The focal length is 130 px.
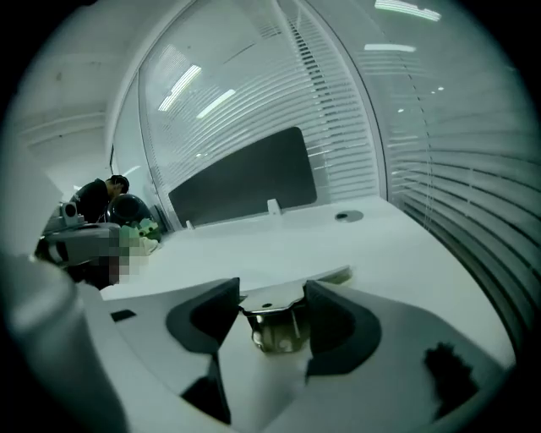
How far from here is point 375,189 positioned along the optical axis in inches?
13.68

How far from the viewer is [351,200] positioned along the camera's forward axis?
384 millimetres

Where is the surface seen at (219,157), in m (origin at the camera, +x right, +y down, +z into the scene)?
(-0.229, -0.252, 0.515)

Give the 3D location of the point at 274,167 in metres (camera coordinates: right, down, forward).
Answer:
(0.011, -0.155, 0.398)

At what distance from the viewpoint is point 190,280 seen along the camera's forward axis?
0.237 metres

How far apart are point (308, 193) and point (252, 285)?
0.316 meters

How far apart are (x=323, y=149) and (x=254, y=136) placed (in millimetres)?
249

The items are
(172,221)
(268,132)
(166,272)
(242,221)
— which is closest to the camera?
(166,272)

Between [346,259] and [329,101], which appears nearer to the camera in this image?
[346,259]

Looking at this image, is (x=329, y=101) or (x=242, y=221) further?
(x=242, y=221)

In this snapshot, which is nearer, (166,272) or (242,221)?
(166,272)

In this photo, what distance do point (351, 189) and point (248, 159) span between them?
36.5cm

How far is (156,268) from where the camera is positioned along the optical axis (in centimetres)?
34.1

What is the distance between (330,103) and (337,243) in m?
0.420

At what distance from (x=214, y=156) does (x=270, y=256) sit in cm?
51.5

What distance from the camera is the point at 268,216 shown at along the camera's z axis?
464 millimetres

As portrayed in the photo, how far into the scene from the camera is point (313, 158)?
1.280 ft

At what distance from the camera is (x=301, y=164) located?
36.9 centimetres

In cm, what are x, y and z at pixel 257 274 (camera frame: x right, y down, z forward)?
(-2.3, 10.2, 20.5)

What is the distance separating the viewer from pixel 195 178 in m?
0.536

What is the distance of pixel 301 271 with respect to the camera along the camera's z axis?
180mm

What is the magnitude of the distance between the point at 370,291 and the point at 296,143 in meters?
0.386

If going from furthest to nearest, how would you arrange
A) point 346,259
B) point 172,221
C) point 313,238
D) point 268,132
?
point 172,221 > point 268,132 > point 313,238 > point 346,259
